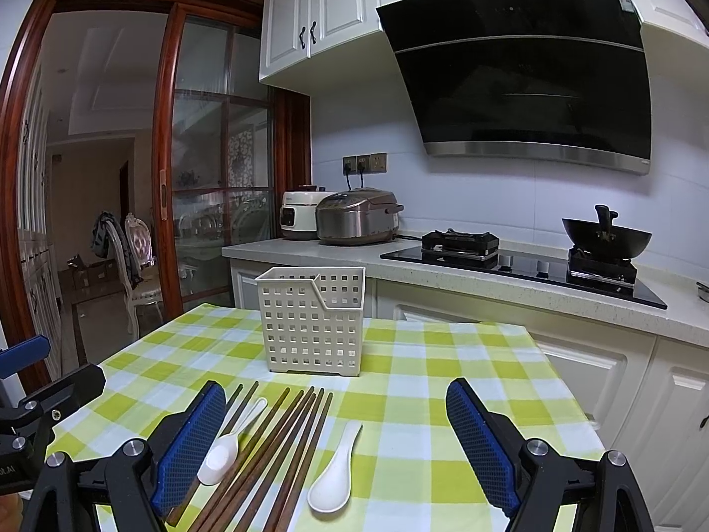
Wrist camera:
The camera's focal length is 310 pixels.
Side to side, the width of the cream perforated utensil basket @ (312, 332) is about fifteen centimetres.
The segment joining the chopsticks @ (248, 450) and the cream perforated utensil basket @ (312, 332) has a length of nineteen centimetres.
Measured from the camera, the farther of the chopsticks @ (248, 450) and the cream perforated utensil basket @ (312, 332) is the cream perforated utensil basket.
